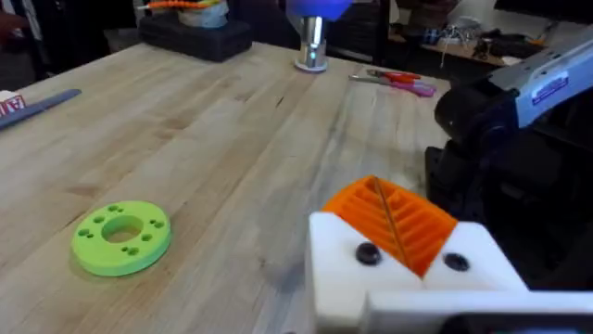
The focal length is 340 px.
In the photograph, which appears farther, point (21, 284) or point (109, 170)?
point (109, 170)

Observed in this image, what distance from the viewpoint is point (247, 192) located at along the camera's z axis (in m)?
0.433

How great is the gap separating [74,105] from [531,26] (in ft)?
6.177

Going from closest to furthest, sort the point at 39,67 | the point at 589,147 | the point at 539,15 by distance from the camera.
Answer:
the point at 589,147
the point at 539,15
the point at 39,67

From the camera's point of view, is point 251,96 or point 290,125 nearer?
point 290,125

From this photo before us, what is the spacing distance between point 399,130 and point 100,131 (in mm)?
499

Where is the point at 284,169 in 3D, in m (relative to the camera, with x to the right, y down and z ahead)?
(-0.013, -0.001, 0.481)

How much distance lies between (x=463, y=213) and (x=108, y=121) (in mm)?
537

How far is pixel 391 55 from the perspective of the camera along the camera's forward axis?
163.9 cm

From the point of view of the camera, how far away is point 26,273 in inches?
12.20

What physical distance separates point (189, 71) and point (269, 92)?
19.0 centimetres

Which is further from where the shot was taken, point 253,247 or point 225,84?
point 225,84

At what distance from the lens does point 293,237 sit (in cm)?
37.8

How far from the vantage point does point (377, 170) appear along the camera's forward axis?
507 millimetres

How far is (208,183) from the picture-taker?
0.439 metres

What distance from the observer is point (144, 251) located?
0.320 meters

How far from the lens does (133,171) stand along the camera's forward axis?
445mm

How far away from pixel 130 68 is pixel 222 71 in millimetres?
193

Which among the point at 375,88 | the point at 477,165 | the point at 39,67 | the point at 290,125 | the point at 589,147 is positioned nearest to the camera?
the point at 477,165

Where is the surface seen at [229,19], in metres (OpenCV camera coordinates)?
(-0.167, -0.390, 0.871)

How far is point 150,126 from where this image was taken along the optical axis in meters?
0.536

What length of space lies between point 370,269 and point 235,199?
33.0 centimetres

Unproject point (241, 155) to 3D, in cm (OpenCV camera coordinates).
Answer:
(-7.8, -2.2, 50.0)
